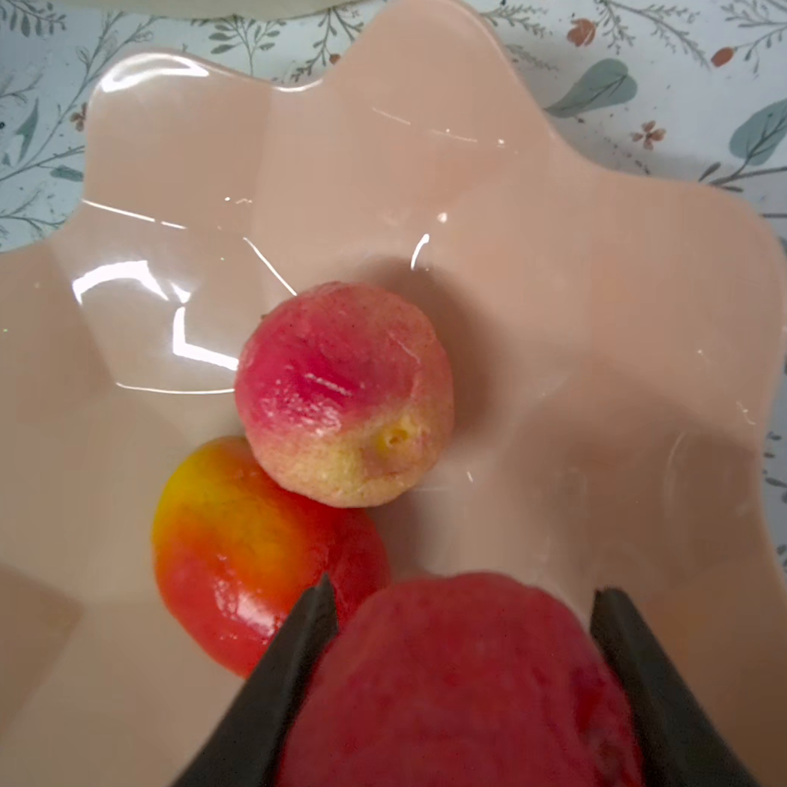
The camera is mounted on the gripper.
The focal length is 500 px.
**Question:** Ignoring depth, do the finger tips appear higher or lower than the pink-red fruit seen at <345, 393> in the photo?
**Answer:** Lower.

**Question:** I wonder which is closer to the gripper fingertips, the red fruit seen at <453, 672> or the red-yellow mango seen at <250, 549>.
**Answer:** The red fruit.

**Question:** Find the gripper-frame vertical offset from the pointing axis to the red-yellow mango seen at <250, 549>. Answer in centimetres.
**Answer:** Down 2.1 cm.

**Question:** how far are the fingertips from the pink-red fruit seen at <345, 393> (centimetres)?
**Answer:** About 5.7 cm.

